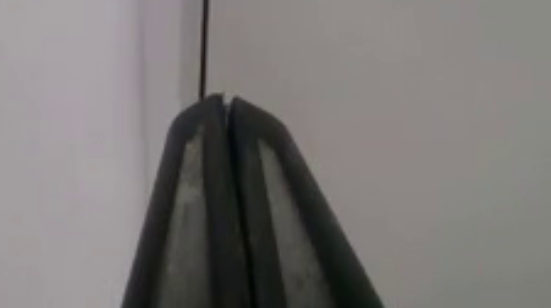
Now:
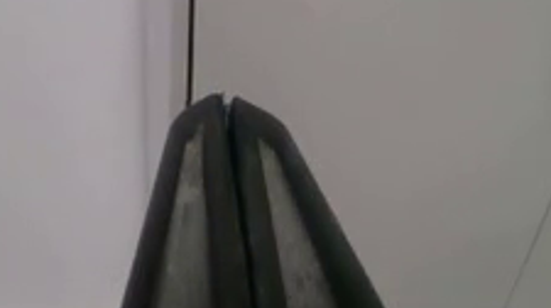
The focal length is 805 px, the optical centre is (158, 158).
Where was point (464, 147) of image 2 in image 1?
[500, 228]
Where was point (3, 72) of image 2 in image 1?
out of view
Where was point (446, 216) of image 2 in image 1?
[478, 296]
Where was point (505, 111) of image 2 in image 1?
[548, 190]
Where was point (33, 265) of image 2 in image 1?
out of view
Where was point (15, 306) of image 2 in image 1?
out of view
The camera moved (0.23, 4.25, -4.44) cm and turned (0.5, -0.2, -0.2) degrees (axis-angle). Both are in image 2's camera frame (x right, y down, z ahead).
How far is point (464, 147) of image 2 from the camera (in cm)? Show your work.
In image 1: (500, 228)
Lens distortion: small
Without the rotation = (500, 228) rotated by (-0.5, 0.2, 0.2) degrees = (503, 236)
Shift in y = 236 - 147 = 89 px
Pixels from centre = 236 - 158 = 78 px
Depth = (focal length × move down - pixels from centre × move ahead) / shift = (805 × 4.25 - 78 × (-4.44)) / 89 = (3421.25 - (-346.32)) / 89 = 3767.57 / 89 = 42.3 cm
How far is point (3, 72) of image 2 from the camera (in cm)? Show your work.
In image 1: out of view, so can't triangulate
Depth by eye ≈ 64.7 cm
